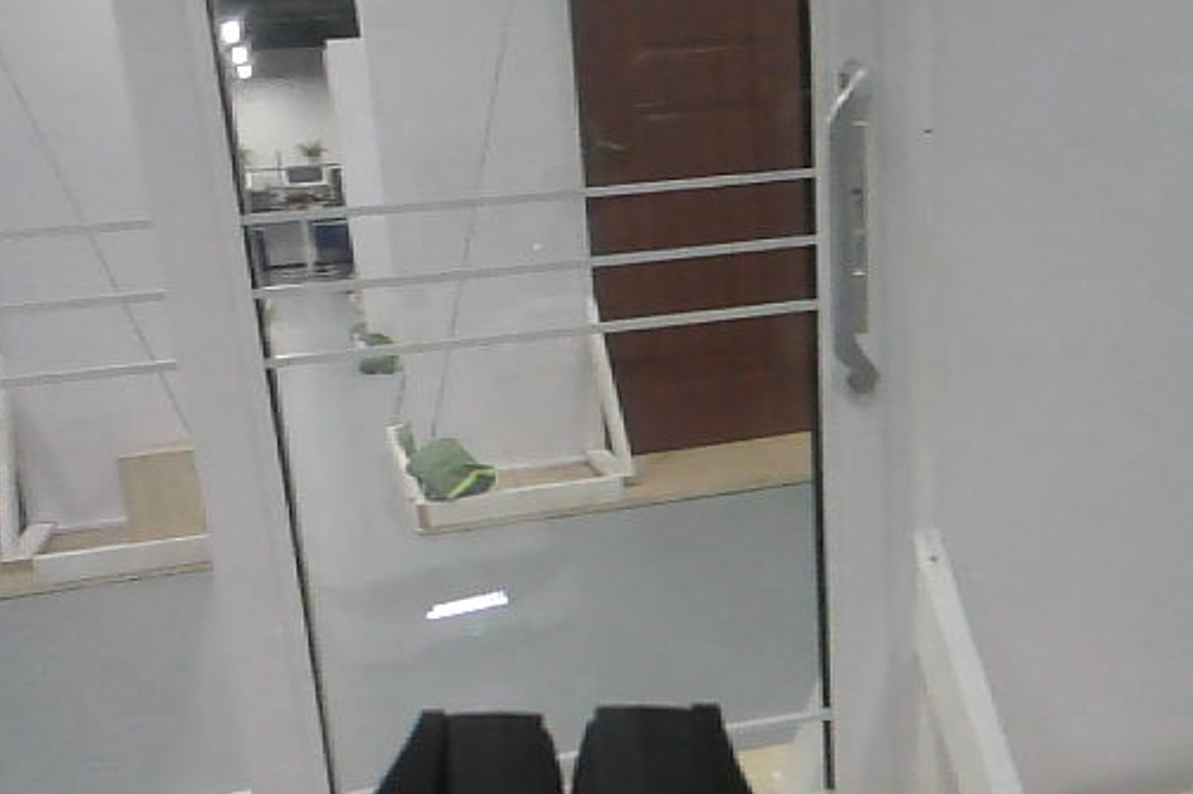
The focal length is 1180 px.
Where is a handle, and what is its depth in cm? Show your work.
Pixel: (847, 112)
Endpoints: (846, 65), (857, 392)
Size in pixels = sqrt((857 - 846)^2 + (392 - 65)^2) = 327 px
True size: about 33.1 cm
Depth = focal length * true size / size in pixels = 1180 * 33.1 / 327 = 119.4 cm
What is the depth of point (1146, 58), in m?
1.257
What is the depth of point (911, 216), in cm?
125.2
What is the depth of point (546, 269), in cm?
117.6
